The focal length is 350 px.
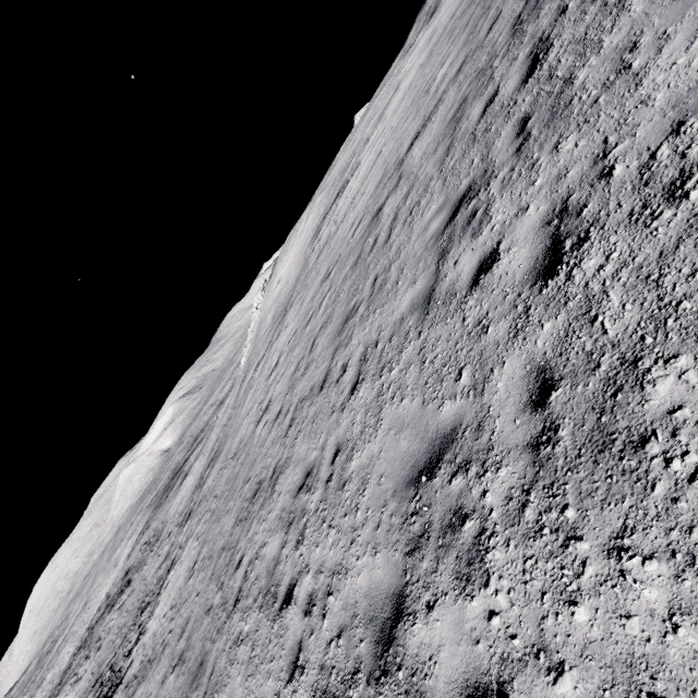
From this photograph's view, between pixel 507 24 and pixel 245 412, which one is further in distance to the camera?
pixel 245 412

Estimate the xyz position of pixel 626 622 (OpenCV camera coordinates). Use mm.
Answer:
(1470, 1447, 1849)

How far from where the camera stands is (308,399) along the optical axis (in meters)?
9.43

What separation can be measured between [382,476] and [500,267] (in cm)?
299

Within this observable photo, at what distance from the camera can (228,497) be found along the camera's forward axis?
14289 millimetres

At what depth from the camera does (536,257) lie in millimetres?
3615

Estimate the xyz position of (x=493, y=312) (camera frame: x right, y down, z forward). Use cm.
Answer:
(161, -41, 388)

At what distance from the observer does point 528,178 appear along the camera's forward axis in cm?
430

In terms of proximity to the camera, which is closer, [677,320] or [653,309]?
[677,320]

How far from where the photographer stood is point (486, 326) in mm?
3885

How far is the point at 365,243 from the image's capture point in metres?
10.7

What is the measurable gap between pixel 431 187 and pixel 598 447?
258 inches

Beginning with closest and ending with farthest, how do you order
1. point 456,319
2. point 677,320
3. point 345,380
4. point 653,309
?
1. point 677,320
2. point 653,309
3. point 456,319
4. point 345,380

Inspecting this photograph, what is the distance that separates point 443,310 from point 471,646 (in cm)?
360

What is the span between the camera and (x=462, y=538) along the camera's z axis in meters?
3.02

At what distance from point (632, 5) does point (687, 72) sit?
1859mm

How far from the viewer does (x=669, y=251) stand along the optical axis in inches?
95.5

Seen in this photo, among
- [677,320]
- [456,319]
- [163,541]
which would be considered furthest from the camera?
[163,541]

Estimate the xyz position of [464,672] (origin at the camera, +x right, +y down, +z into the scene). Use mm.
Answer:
(836, 2349, 2535)

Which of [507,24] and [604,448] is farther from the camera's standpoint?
[507,24]

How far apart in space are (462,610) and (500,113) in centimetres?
693

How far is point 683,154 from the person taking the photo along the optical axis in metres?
2.62

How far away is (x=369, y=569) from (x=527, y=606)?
7.01 feet
